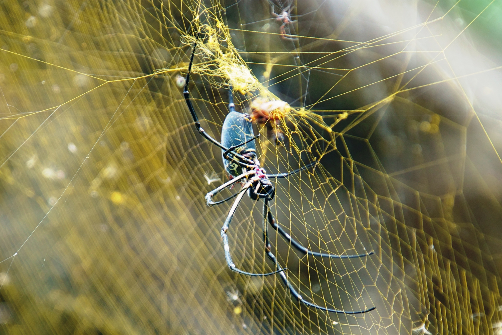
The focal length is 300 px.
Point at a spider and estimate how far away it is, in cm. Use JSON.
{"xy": [253, 188], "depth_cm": 12.9}
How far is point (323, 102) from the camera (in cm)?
16.1
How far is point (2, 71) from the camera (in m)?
0.165
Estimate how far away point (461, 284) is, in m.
0.166
